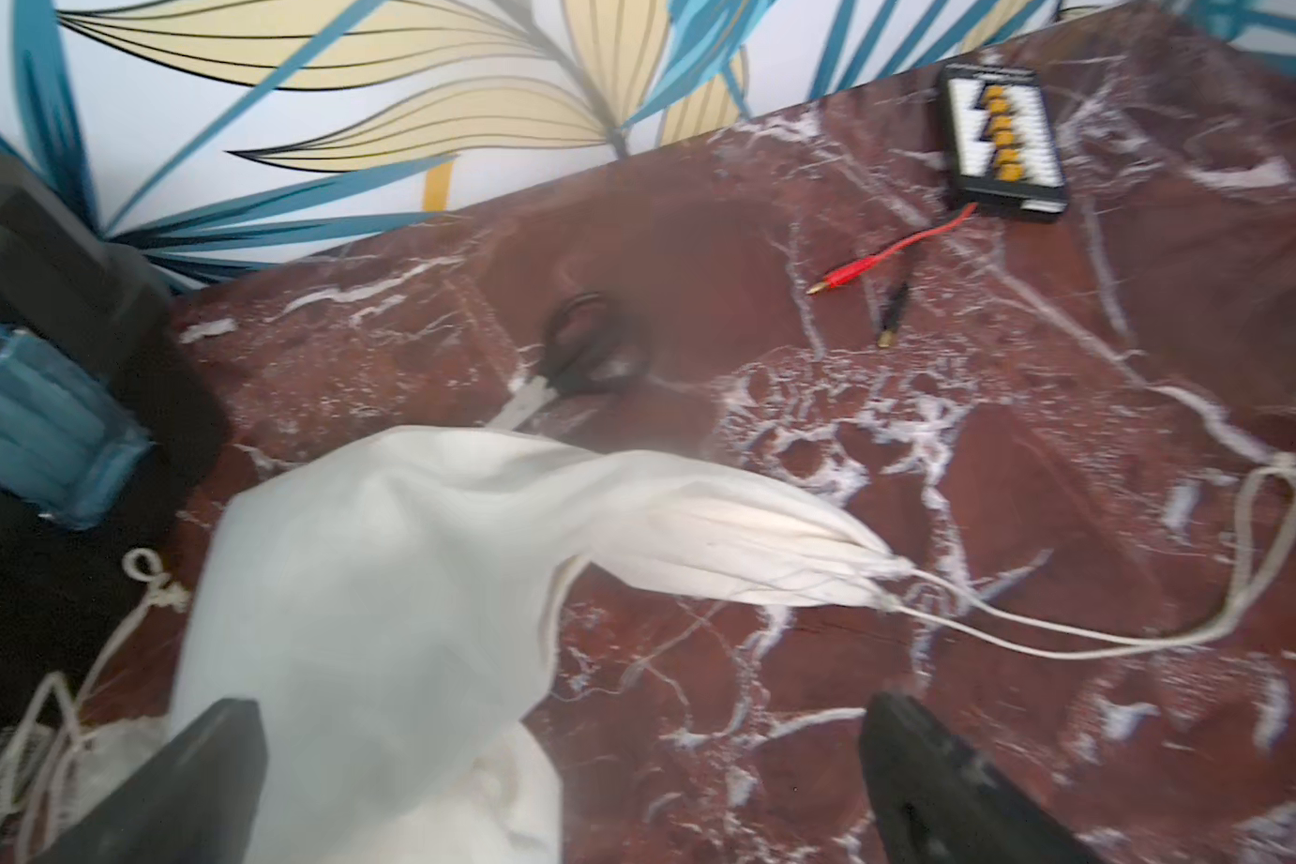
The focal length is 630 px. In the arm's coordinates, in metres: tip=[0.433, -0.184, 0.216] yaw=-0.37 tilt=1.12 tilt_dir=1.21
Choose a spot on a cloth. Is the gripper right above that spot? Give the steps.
Cloth: pixel (420, 814)
Spot straight below the gripper: (573, 822)
Error right in the image ≈ -0.050 m
Error up in the image ≈ -0.001 m
Image right, in the arm's axes = (cos(yaw), sin(yaw)) = (cos(-0.37), sin(-0.37)) = (0.932, -0.362)
Image up, in the arm's axes = (-sin(yaw), cos(yaw)) = (0.362, 0.932)
Move = error right · image right + error up · image up = -0.050 · (0.932, -0.362) + (-0.001) · (0.362, 0.932) = (-0.047, 0.017) m
Target = tip + move = (0.433, -0.184) + (-0.047, 0.017) = (0.386, -0.167) m
Length of the move = √((-0.047)² + 0.017²) = 0.050 m
Lined up (within 0.02 m)? 0.050 ≥ 0.02, so no
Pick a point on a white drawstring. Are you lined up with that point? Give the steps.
White drawstring: pixel (163, 595)
Spot straight below the gripper: (573, 822)
Error right in the image ≈ -0.198 m
Error up in the image ≈ 0.087 m
Image right, in the arm's axes = (cos(yaw), sin(yaw)) = (cos(-0.37), sin(-0.37)) = (0.932, -0.362)
Image up, in the arm's axes = (-sin(yaw), cos(yaw)) = (0.362, 0.932)
Move = error right · image right + error up · image up = -0.198 · (0.932, -0.362) + 0.087 · (0.362, 0.932) = (-0.153, 0.153) m
Target = tip + move = (0.433, -0.184) + (-0.153, 0.153) = (0.280, -0.031) m
Length of the move = √((-0.153)² + 0.153²) = 0.216 m
Lined up (within 0.02 m)? 0.216 ≥ 0.02, so no
